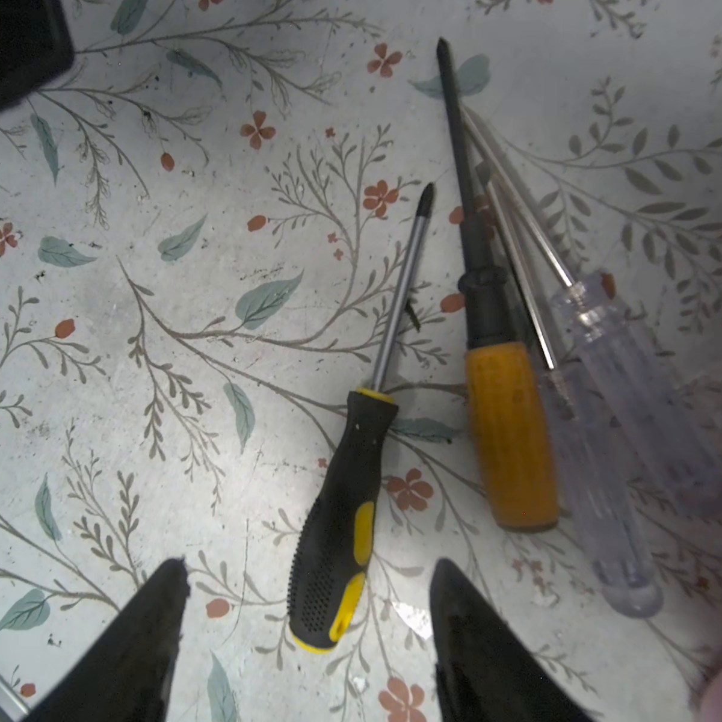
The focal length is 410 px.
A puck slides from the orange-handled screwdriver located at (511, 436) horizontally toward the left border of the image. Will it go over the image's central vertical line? yes
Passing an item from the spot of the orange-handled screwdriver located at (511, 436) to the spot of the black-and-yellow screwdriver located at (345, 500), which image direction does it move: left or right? left
